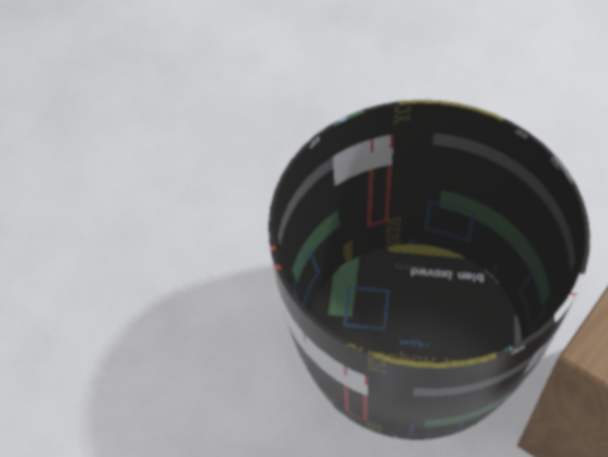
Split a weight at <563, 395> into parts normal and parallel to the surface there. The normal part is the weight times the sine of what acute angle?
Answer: ~0 degrees
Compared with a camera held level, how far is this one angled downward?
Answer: ~56 degrees
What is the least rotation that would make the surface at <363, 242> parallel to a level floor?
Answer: ~79 degrees
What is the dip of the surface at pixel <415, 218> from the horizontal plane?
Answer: ~81 degrees
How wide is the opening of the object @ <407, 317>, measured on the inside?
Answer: ~0.08 m
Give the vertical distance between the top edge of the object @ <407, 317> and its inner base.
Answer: ~0.06 m
